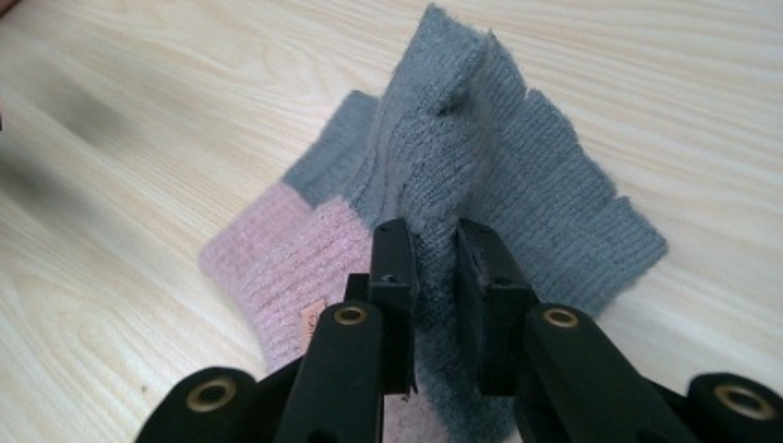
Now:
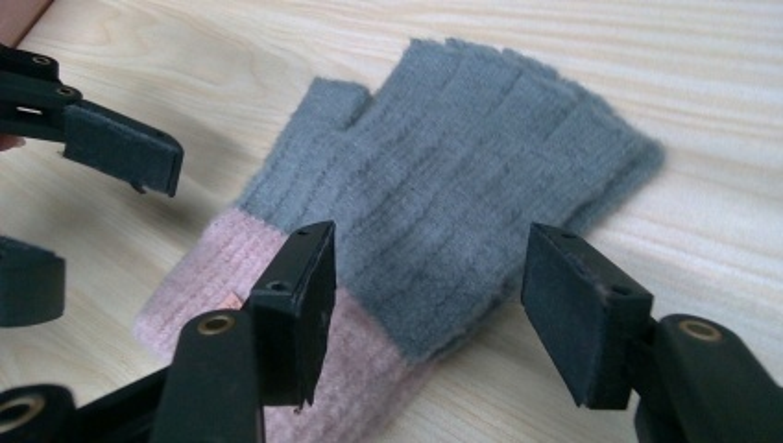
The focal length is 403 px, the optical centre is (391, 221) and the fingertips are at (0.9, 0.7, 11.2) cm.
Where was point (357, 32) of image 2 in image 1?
[361, 42]
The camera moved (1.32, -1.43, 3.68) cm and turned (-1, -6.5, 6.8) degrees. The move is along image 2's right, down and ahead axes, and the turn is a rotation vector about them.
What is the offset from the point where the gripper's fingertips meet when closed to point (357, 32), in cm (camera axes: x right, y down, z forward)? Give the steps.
Match in image 1: (361, 42)
Lens distortion: small
With the camera's turn undone = (361, 42) rotated by (1, 6.5, -6.8) degrees = (385, 37)
Shift in x = 385 − 357 = 28 px
Pixels from centre = 385 − 391 = -6 px
Depth = (focal length × move right − pixels from centre × move ahead) / shift = (403 × 1.32 − (-6) × 3.68) / 28 = (531.96 − (-22.08)) / 28 = 554.04 / 28 = 19.8 cm
Right of the camera = (x − centre x) × depth / focal length = (357 − 391) × 19.8 / 403 = -1.7 cm
Down from the camera = (y − centre y) × depth / focal length = (32 − 221) × 19.8 / 403 = -9.3 cm
Offset = (right, down, depth) − fingertips = (-1.7, -9.3, 19.8) − (0.9, 0.7, 11.2) = (-2.6, -10.0, 8.6) cm
Would closing now pinch that exact spot? no
